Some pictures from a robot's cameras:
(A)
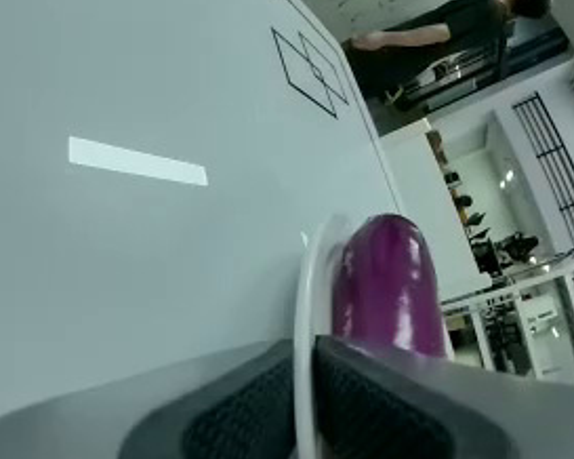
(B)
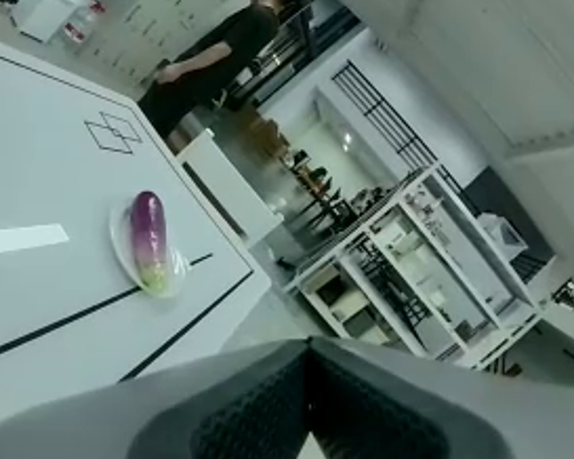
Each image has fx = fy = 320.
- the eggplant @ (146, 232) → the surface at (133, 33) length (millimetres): 3132
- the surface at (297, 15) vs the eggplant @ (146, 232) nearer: eggplant @ (146, 232)
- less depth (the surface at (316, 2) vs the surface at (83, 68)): surface at (83, 68)
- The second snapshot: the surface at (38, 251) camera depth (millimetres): 272
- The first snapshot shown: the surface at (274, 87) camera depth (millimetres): 213
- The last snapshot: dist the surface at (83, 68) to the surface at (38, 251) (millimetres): 3035
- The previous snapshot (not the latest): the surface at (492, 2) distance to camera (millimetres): 1033
